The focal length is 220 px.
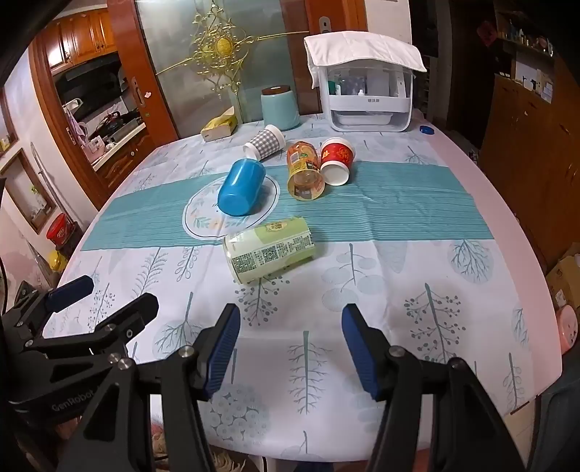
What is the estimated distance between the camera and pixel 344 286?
271 mm

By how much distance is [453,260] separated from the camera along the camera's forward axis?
0.865ft

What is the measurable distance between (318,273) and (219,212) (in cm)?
22.5

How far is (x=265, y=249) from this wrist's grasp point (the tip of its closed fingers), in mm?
136

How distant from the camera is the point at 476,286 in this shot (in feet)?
0.755

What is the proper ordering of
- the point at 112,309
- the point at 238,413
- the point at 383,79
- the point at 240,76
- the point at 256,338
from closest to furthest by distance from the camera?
1. the point at 238,413
2. the point at 256,338
3. the point at 112,309
4. the point at 383,79
5. the point at 240,76

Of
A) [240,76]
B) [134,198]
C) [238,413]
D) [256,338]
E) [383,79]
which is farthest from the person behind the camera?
[240,76]

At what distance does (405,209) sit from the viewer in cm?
33.8

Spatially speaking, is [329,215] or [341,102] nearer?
[329,215]

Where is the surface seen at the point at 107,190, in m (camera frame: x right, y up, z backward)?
(-1.275, 0.412, -1.107)

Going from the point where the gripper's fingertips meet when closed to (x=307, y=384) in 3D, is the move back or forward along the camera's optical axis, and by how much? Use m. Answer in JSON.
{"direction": "forward", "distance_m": 0.074}

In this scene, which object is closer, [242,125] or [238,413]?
[238,413]

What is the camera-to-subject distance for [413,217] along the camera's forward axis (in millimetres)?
325

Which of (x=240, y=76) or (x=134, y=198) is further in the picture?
(x=240, y=76)

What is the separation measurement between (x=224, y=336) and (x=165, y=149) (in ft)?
3.024

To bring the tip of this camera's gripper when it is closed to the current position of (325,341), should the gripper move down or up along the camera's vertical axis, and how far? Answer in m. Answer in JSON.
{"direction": "down", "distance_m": 0.066}

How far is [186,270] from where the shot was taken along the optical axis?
0.323 m

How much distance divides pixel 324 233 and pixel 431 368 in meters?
0.273

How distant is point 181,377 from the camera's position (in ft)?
0.205

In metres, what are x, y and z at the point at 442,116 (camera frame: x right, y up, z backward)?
(2.152, 1.891, -2.166)

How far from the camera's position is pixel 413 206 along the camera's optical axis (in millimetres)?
341

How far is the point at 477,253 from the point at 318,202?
0.289m

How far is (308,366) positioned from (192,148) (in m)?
0.742

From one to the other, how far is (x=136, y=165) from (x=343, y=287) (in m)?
1.868

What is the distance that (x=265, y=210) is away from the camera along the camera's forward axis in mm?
381

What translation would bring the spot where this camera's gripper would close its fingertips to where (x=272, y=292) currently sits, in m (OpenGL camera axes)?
(-0.025, -0.019, -0.152)

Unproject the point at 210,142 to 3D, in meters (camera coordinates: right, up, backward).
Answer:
(-0.271, 0.363, -0.655)
